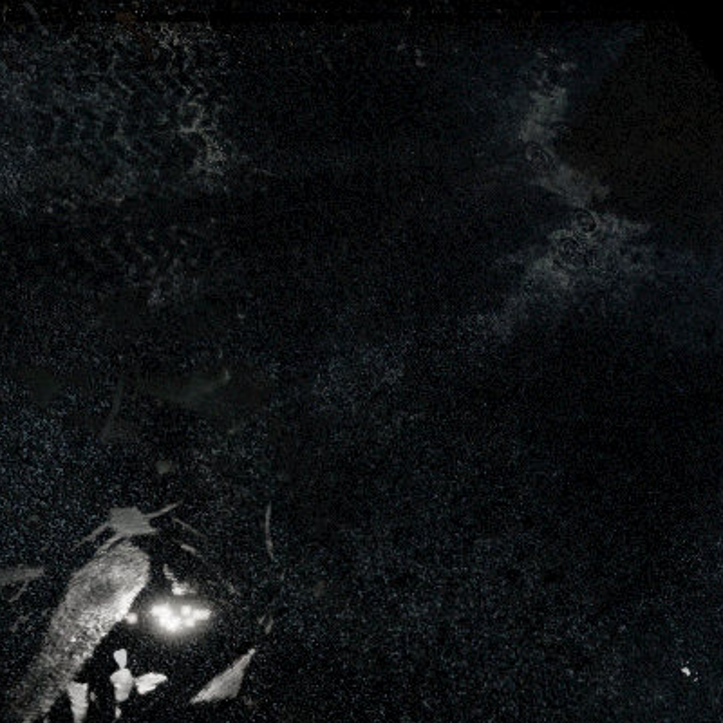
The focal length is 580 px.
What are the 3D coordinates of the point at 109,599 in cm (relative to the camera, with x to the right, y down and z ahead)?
(-95, 90, 244)

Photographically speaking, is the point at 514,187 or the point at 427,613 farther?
the point at 514,187

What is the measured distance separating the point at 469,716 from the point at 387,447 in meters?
1.20

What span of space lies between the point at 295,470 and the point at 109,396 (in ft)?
2.91

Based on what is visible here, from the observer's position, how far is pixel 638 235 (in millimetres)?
4162

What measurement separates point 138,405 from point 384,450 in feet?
3.81

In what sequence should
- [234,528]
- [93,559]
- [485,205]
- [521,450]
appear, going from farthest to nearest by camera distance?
[485,205]
[521,450]
[234,528]
[93,559]

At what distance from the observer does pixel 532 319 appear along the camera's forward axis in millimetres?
3558

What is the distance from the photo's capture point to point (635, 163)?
449 cm

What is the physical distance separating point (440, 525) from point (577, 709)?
103 cm

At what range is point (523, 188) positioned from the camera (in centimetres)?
397

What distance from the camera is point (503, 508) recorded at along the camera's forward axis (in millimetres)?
3042

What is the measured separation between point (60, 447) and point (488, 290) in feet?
7.84

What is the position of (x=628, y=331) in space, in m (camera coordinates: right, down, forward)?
(1.81, -0.21, 3.76)

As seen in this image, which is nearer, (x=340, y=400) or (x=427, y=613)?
(x=427, y=613)

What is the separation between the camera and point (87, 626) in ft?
7.85

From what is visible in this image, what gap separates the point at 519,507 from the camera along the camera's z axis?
3073 millimetres

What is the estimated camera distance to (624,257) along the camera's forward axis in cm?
402

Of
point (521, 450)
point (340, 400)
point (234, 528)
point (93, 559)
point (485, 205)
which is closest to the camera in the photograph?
point (93, 559)

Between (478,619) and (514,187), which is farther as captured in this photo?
(514,187)

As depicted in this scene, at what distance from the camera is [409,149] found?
12.4 feet

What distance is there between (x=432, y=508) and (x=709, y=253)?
3.22 metres

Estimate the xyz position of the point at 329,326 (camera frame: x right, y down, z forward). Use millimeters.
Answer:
(-159, -202, 3131)
